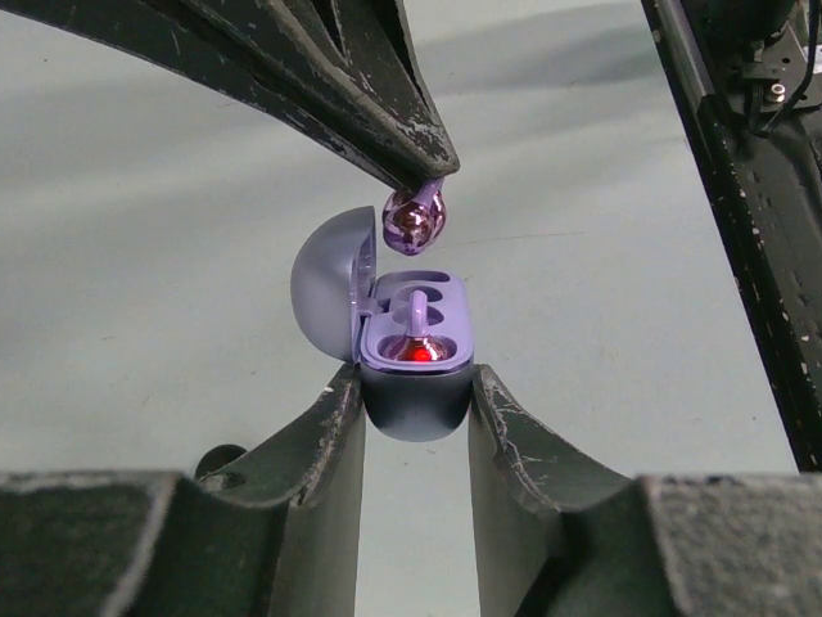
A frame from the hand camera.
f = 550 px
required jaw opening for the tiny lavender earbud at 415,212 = 0.6 inches
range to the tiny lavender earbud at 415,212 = 5.5 inches
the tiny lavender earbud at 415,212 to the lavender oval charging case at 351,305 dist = 1.2 inches
